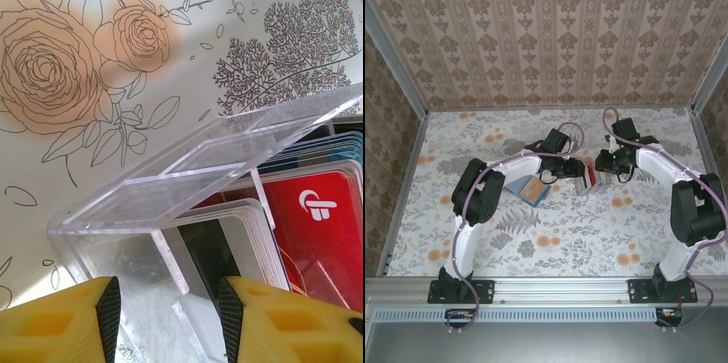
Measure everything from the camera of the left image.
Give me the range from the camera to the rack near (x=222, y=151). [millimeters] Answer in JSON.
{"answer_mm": 105}

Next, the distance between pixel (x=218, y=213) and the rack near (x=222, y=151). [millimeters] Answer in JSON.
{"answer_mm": 29}

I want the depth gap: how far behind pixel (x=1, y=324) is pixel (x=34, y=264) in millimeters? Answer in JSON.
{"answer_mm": 37}

